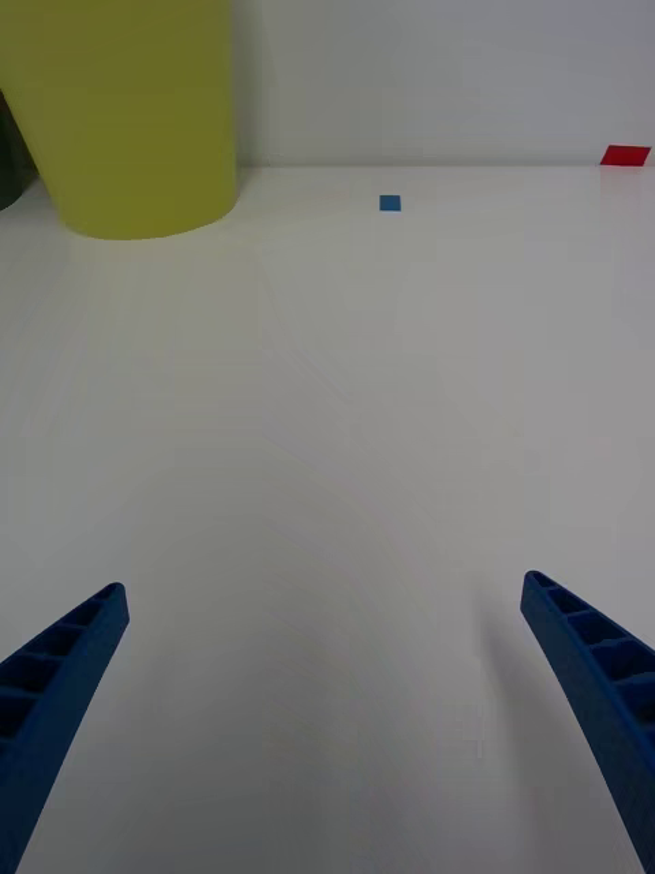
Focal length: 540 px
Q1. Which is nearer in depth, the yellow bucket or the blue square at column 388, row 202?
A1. yellow bucket

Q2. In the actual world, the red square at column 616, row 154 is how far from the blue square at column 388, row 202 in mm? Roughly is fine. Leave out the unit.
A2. 264

